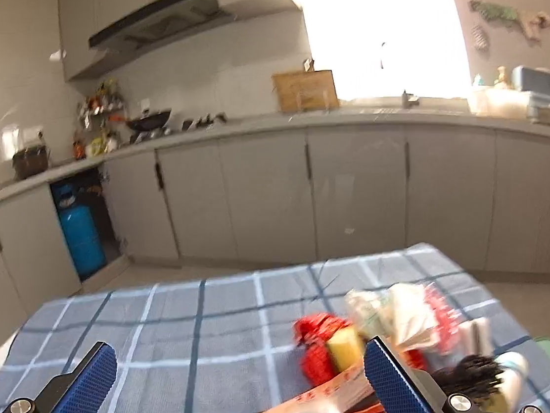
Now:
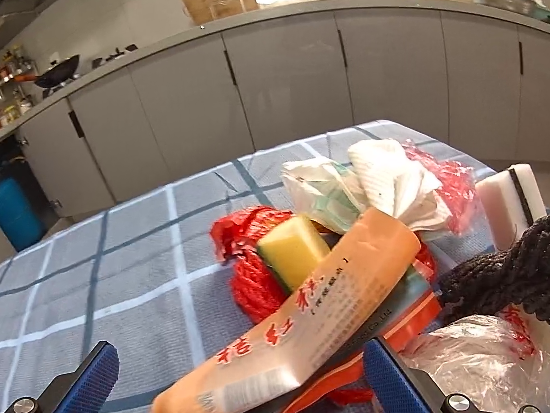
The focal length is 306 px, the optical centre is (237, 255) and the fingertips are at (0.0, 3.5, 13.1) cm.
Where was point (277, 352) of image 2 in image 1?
[329, 399]
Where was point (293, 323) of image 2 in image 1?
[340, 387]
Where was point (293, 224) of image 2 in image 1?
[347, 335]
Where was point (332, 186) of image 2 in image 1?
[374, 313]
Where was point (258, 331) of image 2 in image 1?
[319, 389]
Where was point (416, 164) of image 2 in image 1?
[426, 308]
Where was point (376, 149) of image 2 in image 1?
[407, 292]
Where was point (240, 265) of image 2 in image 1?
[310, 351]
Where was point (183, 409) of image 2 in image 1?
out of view
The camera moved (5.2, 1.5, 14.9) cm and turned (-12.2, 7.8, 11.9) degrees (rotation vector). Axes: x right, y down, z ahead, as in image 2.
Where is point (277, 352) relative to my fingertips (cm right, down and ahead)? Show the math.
Match in image 1: (329, 399)
Lens distortion: too large to triangulate
Depth by eye ≈ 13.8 cm
Right of the camera ≈ 1.9 cm
Down from the camera ≈ 4.5 cm
From the fingertips = (right, down, depth) - fingertips = (1.9, 4.5, 13.8) - (0.0, 3.5, 13.1) = (1.9, 1.0, 0.7) cm
Would closing now pinch that exact spot? maybe
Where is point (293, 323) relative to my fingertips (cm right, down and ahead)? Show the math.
Match in image 1: (340, 387)
Lens distortion: too large to triangulate
Depth by eye ≈ 14.3 cm
Right of the camera = (x - centre x) × depth / focal length = (293 - 237) × 14.3 / 306 = 2.6 cm
Down from the camera = (y - centre y) × depth / focal length = (323 - 255) × 14.3 / 306 = 3.2 cm
From the fingertips = (right, down, depth) - fingertips = (2.6, 3.2, 14.3) - (0.0, 3.5, 13.1) = (2.6, -0.3, 1.2) cm
Would closing now pinch that exact spot? maybe
